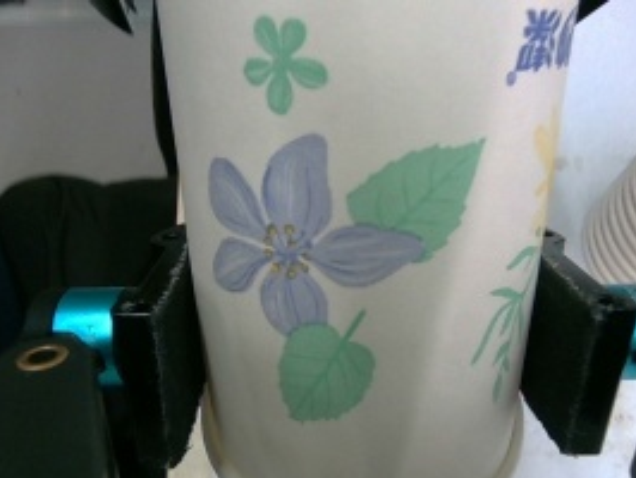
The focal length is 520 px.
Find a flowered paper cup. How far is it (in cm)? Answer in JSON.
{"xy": [364, 111], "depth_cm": 6.2}
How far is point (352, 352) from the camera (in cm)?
7.6
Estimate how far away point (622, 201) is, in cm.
19.2
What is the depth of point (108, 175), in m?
1.00
